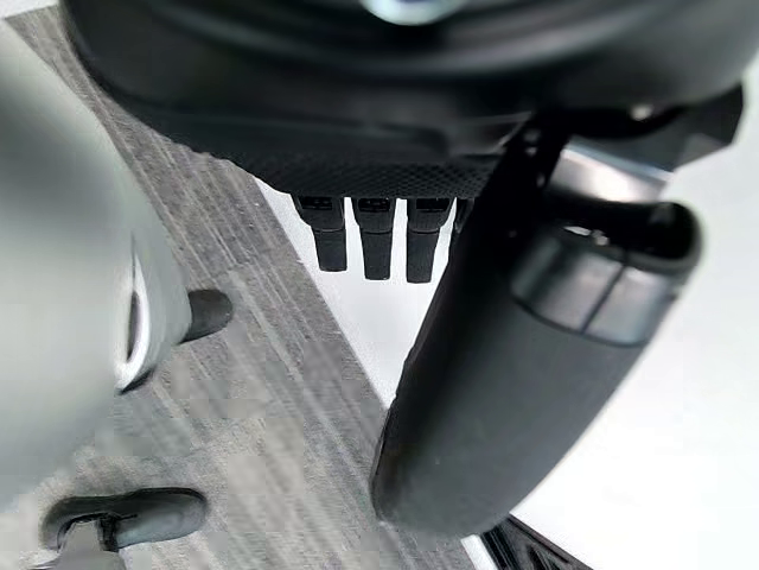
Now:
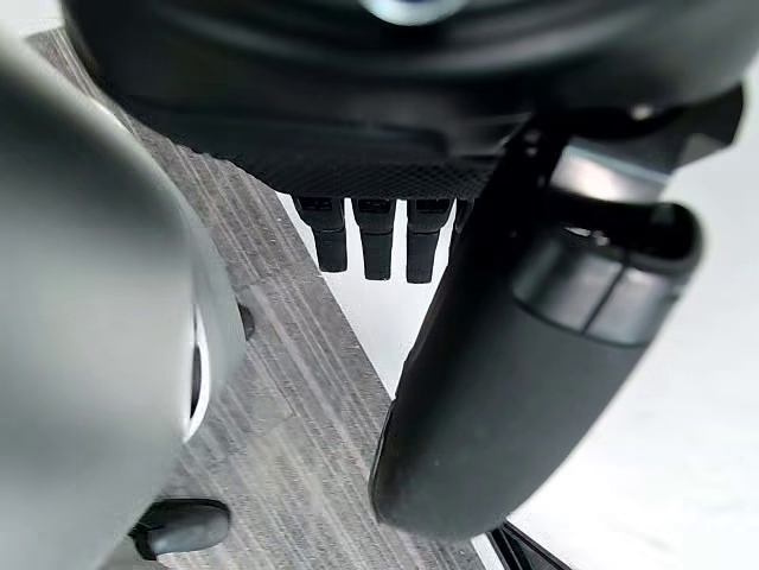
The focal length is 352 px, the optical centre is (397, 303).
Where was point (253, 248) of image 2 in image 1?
[230, 234]
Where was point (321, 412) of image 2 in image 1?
[302, 398]
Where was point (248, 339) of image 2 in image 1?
[225, 325]
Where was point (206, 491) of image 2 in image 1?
[183, 479]
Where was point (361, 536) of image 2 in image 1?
[342, 521]
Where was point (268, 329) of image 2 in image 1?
[246, 314]
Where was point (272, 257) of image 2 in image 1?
[249, 242]
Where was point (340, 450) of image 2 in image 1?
[321, 435]
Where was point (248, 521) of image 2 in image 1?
[225, 509]
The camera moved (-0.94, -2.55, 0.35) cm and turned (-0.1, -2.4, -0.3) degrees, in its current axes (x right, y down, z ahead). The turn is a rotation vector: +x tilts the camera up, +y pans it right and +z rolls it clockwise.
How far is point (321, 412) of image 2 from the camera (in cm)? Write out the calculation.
In image 1: (302, 398)
Lens distortion: small
With the camera's turn undone = (302, 398) rotated by (0.1, 2.4, 0.3) degrees = (317, 396)
Disparity in y = 396 - 412 = -16 px
Pixels from centre = 396 - 303 = 93 px
Depth = (focal length * move down - pixels from centre * move ahead) / disparity = (352 * (-2.55) - 93 * 0.35) / (-16) = (-897.6 - 32.55) / (-16) = -930.15 / (-16) = 58.1 cm
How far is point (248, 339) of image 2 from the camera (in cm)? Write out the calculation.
In image 1: (225, 325)
Lens distortion: small
With the camera's turn undone = (225, 325) rotated by (0.1, 2.4, 0.3) degrees = (243, 323)
Disparity in y = 323 - 339 = -16 px
Pixels from centre = 323 - 303 = 20 px
Depth = (focal length * move down - pixels from centre * move ahead) / disparity = (352 * (-2.55) - 20 * 0.35) / (-16) = (-897.6 - 7) / (-16) = -904.6 / (-16) = 56.5 cm
